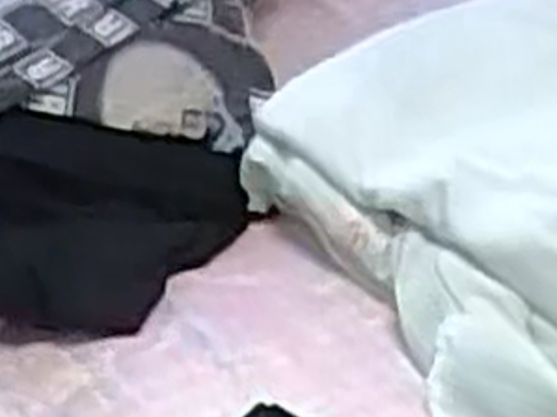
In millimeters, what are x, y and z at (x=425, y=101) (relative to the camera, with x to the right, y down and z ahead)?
(80, -58, 767)

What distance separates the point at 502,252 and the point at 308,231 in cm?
10.6

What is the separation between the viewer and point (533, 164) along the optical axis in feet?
2.27

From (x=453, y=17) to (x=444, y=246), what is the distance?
175mm

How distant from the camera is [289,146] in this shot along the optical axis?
2.438 ft

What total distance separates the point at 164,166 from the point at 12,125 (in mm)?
88

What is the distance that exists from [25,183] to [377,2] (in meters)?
0.35

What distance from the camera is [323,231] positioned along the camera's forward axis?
733mm

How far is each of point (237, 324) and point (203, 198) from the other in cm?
8.5

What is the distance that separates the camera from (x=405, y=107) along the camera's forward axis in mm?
745

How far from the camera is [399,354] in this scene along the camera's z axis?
694 millimetres

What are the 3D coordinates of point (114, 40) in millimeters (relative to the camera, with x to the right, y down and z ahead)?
(-89, -92, 755)

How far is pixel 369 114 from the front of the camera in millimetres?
746

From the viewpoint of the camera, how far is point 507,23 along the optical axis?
2.642ft

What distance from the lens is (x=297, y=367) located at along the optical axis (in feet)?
2.23

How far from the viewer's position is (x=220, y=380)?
0.67m

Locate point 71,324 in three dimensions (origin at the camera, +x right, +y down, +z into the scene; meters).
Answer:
(-0.103, 0.058, 0.689)

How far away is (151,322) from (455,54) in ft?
0.77
